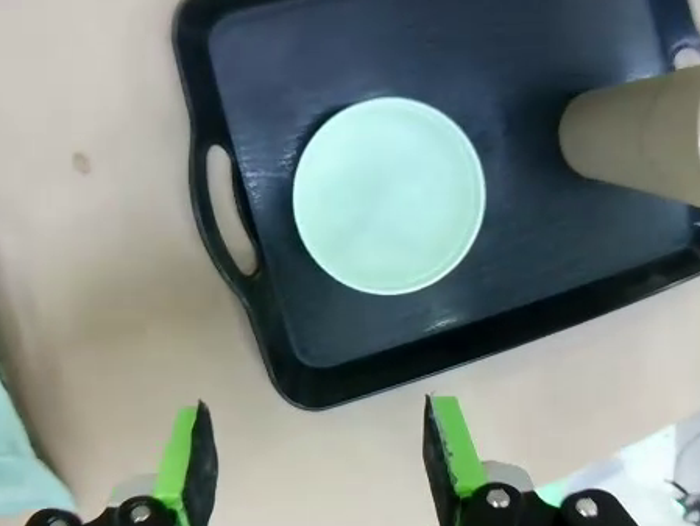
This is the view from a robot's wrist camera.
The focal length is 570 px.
Input: Estimate the camera's range to point column 41, row 417. I need it in centimeters. Return JSON.
Output: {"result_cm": 36.8}
Input: For point column 234, row 504 and point column 195, row 476, which is farther from the camera? Return JSON.
Output: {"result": "point column 234, row 504"}
Input: What's the distance to point column 215, row 105 from the camera position, in centimeters? Return JSON.
Output: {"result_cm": 34.5}
Input: Along the viewing direction, how far away is point column 588, row 322, in centimeters? Return JSON.
Output: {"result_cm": 43.3}
Input: Depth to point column 663, row 478, please. I need it in centimeters. Return JSON.
Output: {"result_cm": 63.9}
Input: Let me know the depth of point column 194, row 339. I need it in centimeters. Return JSON.
Output: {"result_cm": 37.8}
